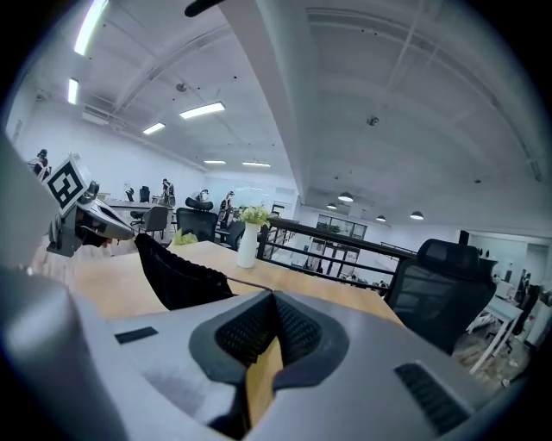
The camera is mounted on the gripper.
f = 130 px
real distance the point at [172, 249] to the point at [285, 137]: 6.1 feet
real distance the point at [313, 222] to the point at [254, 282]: 19.6 feet
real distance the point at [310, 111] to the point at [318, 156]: 5.7 feet
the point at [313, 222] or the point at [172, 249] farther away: The point at [313, 222]
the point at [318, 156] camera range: 12.4 feet
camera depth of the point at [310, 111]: 7.1 feet
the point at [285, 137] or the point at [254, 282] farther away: The point at [285, 137]
